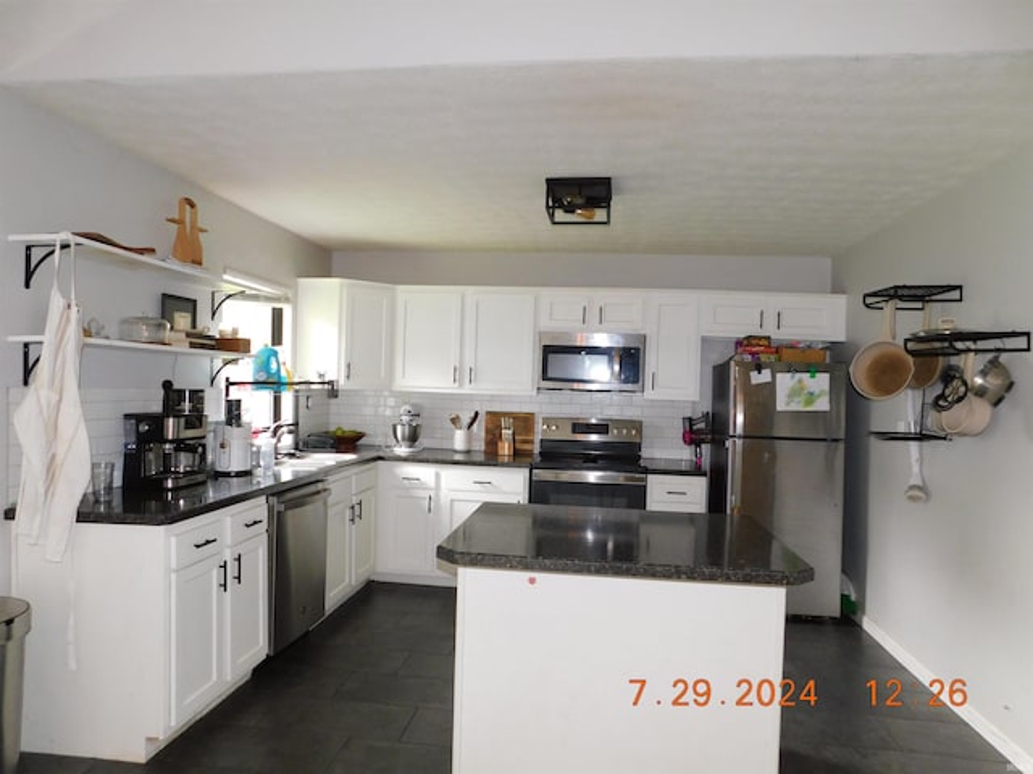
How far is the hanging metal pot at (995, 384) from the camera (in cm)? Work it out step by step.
Edges: (1002, 360), (974, 395)
Real span ~ 18.1 cm
Apparent span = sqrt((1002 - 974)**2 + (395 - 360)**2) = 45 px
Focal length ~ 700 px
Distance from the camera = focal length * real span / apparent span = 700 * 18.1 / 45 = 281.6 cm
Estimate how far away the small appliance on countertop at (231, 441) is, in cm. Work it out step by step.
Edges: (231, 398), (231, 476)
Real span ~ 39.0 cm
Apparent span = 476 - 398 = 78 px
Distance from the camera = focal length * real span / apparent span = 700 * 39.0 / 78 = 350.0 cm
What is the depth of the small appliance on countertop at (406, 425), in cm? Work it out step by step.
Edges: (405, 404), (405, 453)
Real span ~ 35.3 cm
Apparent span = 453 - 404 = 49 px
Distance from the camera = focal length * real span / apparent span = 700 * 35.3 / 49 = 504.3 cm
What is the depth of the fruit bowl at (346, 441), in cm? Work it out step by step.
Edges: (332, 435), (365, 435)
Real span ~ 23.7 cm
Apparent span = 365 - 332 = 33 px
Distance from the camera = focal length * real span / apparent span = 700 * 23.7 / 33 = 502.7 cm
